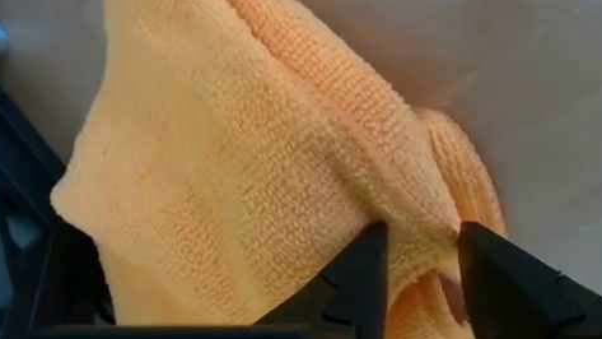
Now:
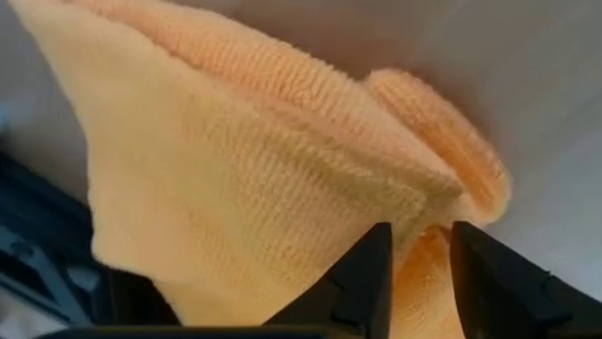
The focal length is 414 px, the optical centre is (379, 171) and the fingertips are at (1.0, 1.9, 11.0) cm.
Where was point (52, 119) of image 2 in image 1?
[61, 56]
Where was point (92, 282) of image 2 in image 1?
[28, 237]
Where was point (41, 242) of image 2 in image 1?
out of view
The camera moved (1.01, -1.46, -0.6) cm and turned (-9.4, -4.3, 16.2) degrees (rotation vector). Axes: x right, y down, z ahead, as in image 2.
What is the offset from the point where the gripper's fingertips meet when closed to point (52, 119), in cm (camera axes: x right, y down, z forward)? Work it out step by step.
Match in image 1: (61, 56)
Lens distortion: small
Corrected for the turn = (61, 56) rotated by (9.4, 4.3, -16.2) degrees = (68, 79)
Shift in y = 79 - 119 = -40 px
Pixels from centre = 79 - 171 = -92 px
Depth = (focal length * move down - pixels from centre * move ahead) / shift = (414 * (-1.46) - (-92) * (-0.6)) / (-40) = (-604.44 - 55.2) / (-40) = -659.64 / (-40) = 16.5 cm
Right of the camera: about -13.2 cm
Down from the camera: about -2.1 cm
From the fingertips = (right, down, depth) - fingertips = (-13.2, -2.1, 16.5) - (1.0, 1.9, 11.0) = (-14.2, -4.0, 5.5) cm
Would the fingertips close on that exact spot? no
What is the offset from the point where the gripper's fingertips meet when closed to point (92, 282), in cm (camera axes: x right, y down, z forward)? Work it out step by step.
Match in image 1: (28, 237)
Lens distortion: small
Corrected for the turn = (28, 237) rotated by (9.4, 4.3, -16.2) degrees = (107, 251)
Shift in y = 251 - 282 = -31 px
Pixels from centre = 251 - 171 = 80 px
Depth = (focal length * move down - pixels from centre * move ahead) / shift = (414 * (-1.46) - 80 * (-0.6)) / (-31) = (-604.44 - (-48)) / (-31) = -556.44 / (-31) = 17.9 cm
Right of the camera: about -12.6 cm
Down from the camera: about 4.9 cm
From the fingertips = (right, down, depth) - fingertips = (-12.6, 4.9, 17.9) - (1.0, 1.9, 11.0) = (-13.6, 3.0, 6.9) cm
Would the fingertips close on that exact spot? no
